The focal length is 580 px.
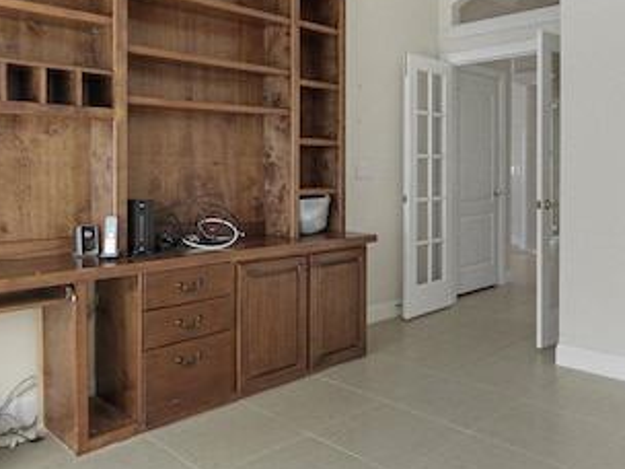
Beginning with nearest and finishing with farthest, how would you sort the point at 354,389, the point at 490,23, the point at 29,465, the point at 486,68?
the point at 29,465 → the point at 354,389 → the point at 490,23 → the point at 486,68

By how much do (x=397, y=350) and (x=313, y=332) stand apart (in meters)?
0.80

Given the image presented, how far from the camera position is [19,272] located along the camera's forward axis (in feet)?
8.68

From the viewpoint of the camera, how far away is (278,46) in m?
3.73

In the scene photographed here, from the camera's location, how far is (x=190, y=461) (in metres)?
2.78

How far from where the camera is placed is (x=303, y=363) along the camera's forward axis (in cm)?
369

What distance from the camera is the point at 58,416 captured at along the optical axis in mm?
3033

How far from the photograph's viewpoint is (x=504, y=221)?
6409 millimetres

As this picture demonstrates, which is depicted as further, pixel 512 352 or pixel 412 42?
pixel 412 42

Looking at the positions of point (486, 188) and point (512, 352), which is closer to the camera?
point (512, 352)

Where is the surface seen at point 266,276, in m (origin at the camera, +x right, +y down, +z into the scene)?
(-0.25, 0.22, 3.42)

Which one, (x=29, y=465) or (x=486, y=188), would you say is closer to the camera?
(x=29, y=465)

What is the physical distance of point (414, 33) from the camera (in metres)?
4.90

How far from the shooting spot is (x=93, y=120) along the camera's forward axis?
3102mm

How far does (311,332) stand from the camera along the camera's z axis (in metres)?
3.69

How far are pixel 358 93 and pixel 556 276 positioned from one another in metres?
2.21

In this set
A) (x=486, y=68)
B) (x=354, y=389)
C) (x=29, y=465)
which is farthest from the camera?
(x=486, y=68)

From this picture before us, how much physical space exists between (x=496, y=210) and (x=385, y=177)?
2.07 meters

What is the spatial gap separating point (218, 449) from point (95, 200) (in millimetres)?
1413

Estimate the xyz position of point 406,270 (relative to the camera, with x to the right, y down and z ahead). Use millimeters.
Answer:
(803, 278, 4885)

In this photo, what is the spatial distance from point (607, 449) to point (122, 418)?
7.68ft

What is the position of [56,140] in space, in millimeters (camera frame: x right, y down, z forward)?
(-1319, -507, 3124)

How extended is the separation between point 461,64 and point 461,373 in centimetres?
287
